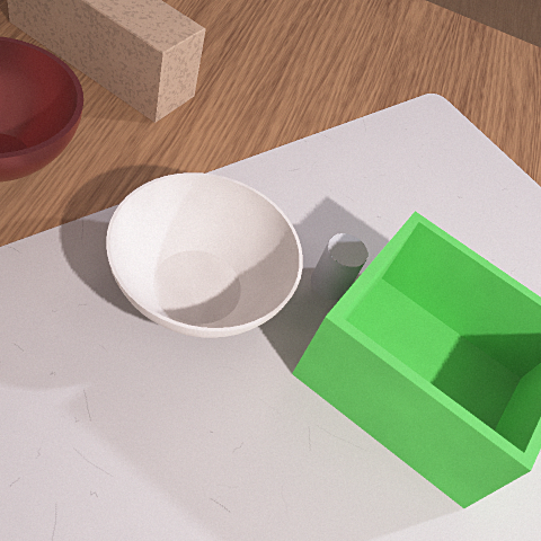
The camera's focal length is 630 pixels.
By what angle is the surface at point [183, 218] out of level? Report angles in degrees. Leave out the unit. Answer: 52
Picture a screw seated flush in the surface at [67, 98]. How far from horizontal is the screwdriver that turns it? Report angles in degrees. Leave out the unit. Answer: 20
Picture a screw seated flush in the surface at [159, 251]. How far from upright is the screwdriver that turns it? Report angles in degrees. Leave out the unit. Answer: 44
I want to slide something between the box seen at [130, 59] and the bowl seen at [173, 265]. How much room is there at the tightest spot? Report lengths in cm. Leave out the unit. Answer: 9.5
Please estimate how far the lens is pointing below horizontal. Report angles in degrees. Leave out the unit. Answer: 52
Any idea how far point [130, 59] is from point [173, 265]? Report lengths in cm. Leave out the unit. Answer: 16.2
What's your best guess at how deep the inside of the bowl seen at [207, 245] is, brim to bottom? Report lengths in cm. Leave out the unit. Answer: 4.3
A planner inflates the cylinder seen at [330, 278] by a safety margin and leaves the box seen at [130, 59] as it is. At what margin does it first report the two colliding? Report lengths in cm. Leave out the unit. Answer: 17.1
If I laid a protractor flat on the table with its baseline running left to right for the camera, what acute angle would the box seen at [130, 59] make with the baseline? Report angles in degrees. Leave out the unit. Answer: 35
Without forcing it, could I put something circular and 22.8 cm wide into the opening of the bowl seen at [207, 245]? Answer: no
